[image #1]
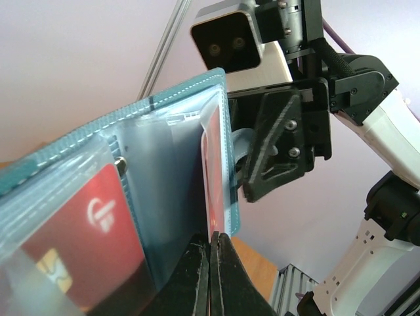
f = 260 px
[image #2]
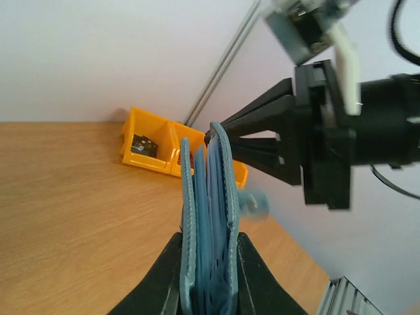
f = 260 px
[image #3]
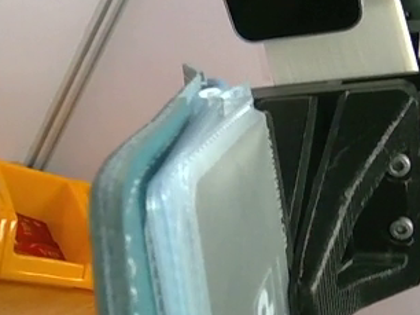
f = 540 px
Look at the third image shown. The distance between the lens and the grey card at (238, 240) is 3 in.
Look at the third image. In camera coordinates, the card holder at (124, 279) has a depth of 2 in.
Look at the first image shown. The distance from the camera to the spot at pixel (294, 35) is 9 in.
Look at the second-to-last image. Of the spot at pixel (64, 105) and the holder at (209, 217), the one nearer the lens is the holder at (209, 217).
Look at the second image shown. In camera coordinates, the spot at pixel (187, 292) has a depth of 2 in.
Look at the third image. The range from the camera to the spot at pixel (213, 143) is 3 in.
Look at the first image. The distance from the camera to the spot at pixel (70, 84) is 26 in.
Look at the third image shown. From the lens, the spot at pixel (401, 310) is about 29 in away.
